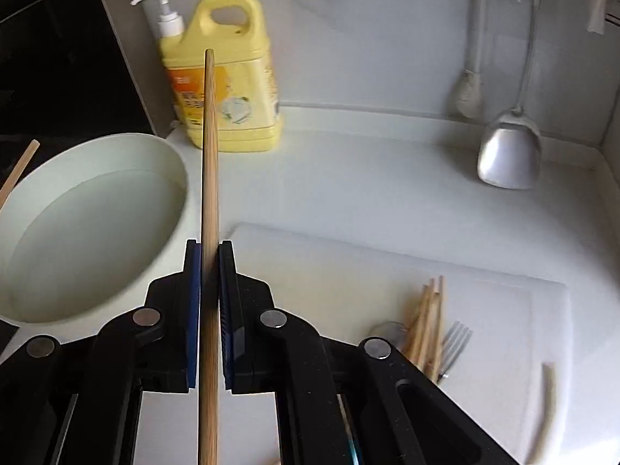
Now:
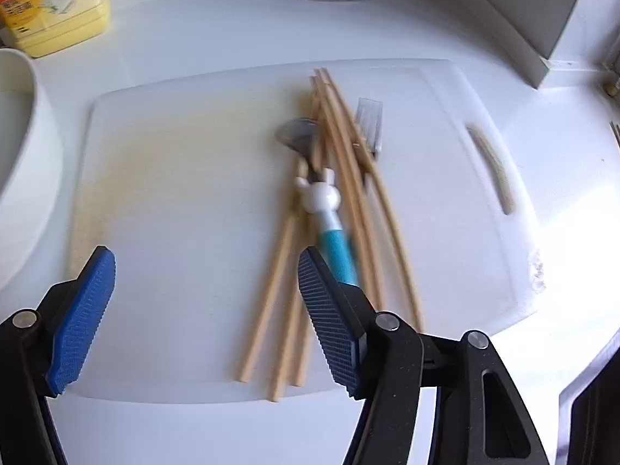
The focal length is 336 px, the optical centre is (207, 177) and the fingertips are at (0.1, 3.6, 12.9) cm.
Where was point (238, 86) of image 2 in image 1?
[360, 266]
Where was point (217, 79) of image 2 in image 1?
[345, 251]
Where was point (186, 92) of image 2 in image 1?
[314, 254]
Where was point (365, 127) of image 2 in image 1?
[446, 351]
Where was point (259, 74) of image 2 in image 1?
[384, 261]
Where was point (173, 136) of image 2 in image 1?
[285, 293]
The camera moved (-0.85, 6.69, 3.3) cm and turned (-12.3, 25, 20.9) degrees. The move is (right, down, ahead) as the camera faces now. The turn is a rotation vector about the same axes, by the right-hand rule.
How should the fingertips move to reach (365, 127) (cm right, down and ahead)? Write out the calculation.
Match in image 1: (446, 351)
Lens distortion: too large to triangulate
Depth: about 24.8 cm
Right of the camera: about 12.9 cm
Down from the camera: about -4.0 cm
Offset = (right, down, depth) - fingertips = (12.9, -4.0, 24.8) - (0.1, 3.6, 12.9) = (12.8, -7.6, 11.9) cm
Between the fingers? no
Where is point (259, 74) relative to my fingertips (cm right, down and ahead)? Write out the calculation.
Match in image 1: (384, 261)
Lens distortion: too large to triangulate
Depth: about 29.8 cm
Right of the camera: about 4.8 cm
Down from the camera: about -9.5 cm
Offset = (right, down, depth) - fingertips = (4.8, -9.5, 29.8) - (0.1, 3.6, 12.9) = (4.7, -13.1, 16.9) cm
Between the fingers? no
